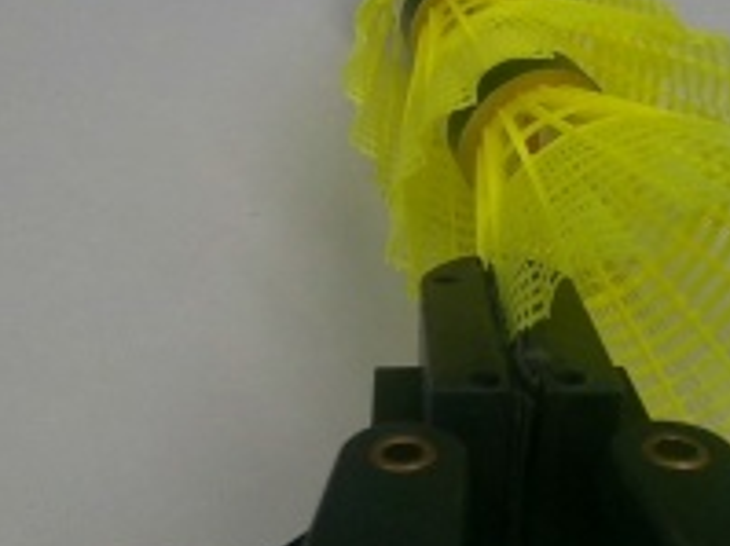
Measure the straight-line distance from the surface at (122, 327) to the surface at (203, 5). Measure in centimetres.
9.0 cm
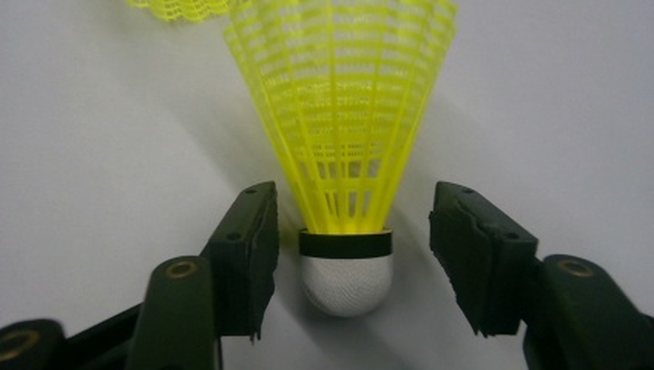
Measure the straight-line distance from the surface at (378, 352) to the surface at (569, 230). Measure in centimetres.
8.1 cm
